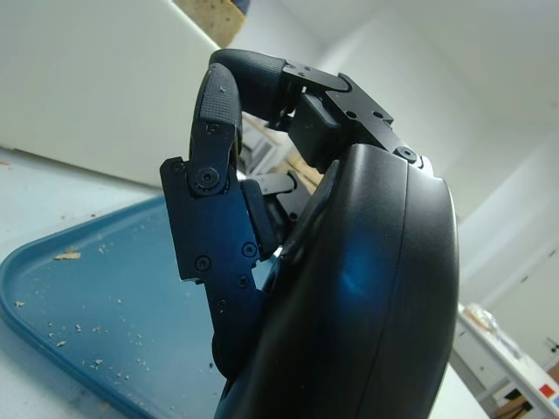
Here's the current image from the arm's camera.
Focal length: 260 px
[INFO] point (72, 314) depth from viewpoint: 0.14 metres
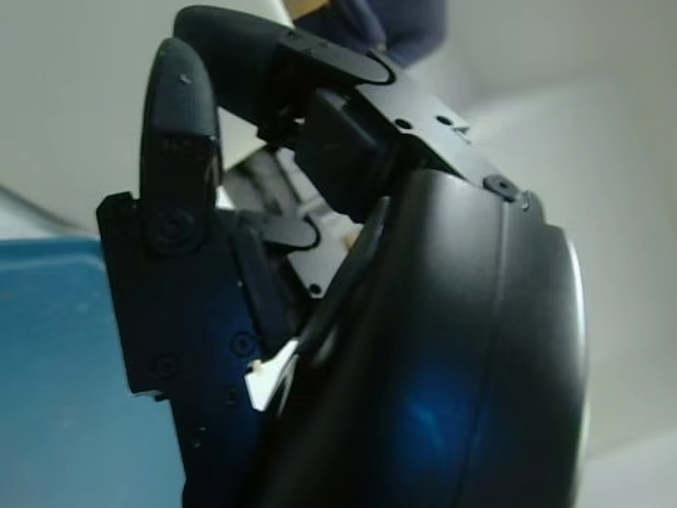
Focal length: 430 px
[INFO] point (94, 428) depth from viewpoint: 0.19 metres
